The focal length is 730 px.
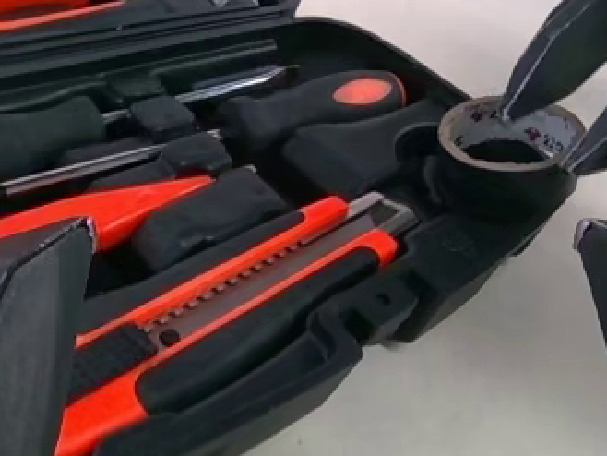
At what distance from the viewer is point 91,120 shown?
22.6cm

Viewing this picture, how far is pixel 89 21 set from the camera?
0.26 m

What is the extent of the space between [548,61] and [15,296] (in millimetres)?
217

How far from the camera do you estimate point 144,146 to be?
227mm

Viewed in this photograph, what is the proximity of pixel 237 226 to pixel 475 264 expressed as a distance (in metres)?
0.07

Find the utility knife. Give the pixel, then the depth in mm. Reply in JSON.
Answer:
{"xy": [226, 316], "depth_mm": 181}

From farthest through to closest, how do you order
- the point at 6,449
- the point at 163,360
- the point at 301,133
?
1. the point at 301,133
2. the point at 163,360
3. the point at 6,449

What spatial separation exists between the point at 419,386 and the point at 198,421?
0.271 ft

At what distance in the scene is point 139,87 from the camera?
0.25 meters

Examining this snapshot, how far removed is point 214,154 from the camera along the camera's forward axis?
22.8cm

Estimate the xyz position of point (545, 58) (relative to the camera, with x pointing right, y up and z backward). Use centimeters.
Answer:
(8.2, 5.8, -24.8)

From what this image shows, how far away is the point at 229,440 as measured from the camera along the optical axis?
6.19 inches

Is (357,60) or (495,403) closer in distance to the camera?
(495,403)

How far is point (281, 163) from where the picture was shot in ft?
0.81

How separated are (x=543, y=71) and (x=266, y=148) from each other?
0.10m

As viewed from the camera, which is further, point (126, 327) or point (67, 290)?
point (126, 327)

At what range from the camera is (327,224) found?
21.7 centimetres

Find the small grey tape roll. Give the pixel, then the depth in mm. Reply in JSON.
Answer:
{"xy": [499, 137], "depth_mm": 258}

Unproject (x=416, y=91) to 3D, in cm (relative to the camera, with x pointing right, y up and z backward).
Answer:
(4.5, 5.5, -29.2)
